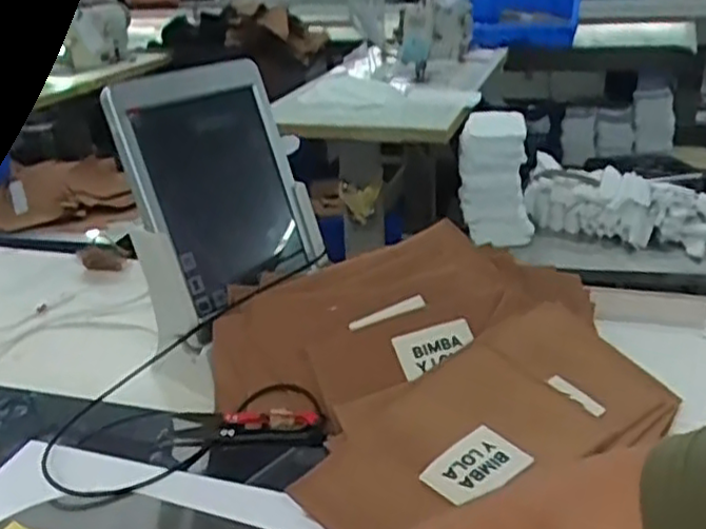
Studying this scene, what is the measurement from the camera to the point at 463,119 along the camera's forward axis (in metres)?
1.82

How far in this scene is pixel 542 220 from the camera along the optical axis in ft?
5.92

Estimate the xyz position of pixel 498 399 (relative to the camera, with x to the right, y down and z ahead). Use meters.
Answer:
(0.095, 0.088, 0.474)

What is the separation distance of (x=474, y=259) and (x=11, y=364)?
1.371 feet

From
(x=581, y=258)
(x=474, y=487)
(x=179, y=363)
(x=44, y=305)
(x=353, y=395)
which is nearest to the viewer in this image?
(x=474, y=487)

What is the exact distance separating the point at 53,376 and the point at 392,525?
363 millimetres

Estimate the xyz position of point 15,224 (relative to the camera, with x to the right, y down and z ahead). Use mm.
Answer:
(-948, -111, 2050)

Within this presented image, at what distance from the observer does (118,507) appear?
44.5 centimetres

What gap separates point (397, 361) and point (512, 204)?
4.227 ft

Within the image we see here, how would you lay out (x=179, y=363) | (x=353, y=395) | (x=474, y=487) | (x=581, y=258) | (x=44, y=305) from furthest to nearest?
(x=581, y=258) > (x=44, y=305) > (x=179, y=363) > (x=353, y=395) > (x=474, y=487)

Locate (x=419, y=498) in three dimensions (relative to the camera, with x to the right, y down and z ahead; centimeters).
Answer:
(3.8, 13.4, 41.7)

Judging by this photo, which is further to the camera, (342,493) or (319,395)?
(319,395)

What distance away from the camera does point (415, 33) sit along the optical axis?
2.25 metres

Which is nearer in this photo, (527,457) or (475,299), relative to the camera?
(527,457)

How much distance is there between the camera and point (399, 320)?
541 mm

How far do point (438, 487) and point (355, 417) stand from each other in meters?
0.08

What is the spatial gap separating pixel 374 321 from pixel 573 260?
122.8 cm

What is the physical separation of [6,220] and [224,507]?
1.85 meters

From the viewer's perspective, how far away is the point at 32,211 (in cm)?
204.2

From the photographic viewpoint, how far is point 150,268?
567 millimetres

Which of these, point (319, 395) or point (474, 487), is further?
point (319, 395)

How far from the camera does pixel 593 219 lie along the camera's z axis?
5.793ft

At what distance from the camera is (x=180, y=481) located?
1.503 ft
